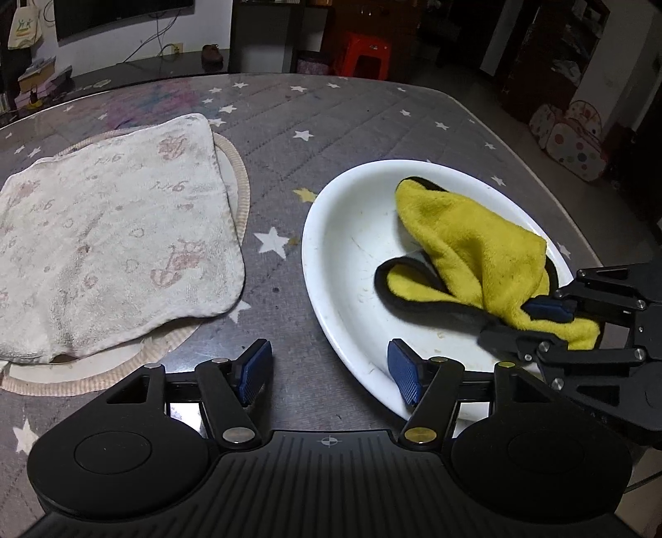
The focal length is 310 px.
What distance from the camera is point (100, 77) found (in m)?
1.303

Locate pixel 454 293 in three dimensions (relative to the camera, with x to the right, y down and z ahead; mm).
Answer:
(88, 14, 205)

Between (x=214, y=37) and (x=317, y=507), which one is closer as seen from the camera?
(x=317, y=507)

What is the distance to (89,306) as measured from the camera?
0.547ft

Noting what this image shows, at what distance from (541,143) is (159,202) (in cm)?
342.3

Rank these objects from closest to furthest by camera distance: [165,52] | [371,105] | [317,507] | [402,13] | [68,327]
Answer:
[317,507]
[68,327]
[371,105]
[165,52]
[402,13]

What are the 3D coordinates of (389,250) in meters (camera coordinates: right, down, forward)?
(0.046, -0.017, 0.236)

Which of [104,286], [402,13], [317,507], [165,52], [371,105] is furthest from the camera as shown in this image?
[402,13]

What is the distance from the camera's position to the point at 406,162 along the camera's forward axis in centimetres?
24.9

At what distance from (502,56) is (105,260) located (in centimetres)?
548.9

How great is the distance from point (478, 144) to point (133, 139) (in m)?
0.490

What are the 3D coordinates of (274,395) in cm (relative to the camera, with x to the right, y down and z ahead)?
(-3.1, 6.9, 16.2)

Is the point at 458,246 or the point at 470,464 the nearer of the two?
the point at 470,464

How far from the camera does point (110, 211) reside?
0.721 feet

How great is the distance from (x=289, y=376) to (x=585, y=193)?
10.971 ft

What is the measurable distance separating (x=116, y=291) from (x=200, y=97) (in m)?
0.329

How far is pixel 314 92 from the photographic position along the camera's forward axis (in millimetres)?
420

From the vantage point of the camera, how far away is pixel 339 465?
5.5cm

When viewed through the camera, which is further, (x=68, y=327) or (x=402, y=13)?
(x=402, y=13)

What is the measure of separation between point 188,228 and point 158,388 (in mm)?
170

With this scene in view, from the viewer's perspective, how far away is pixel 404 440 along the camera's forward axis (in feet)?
0.208

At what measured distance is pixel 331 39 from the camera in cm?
177.1

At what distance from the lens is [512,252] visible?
0.180 meters
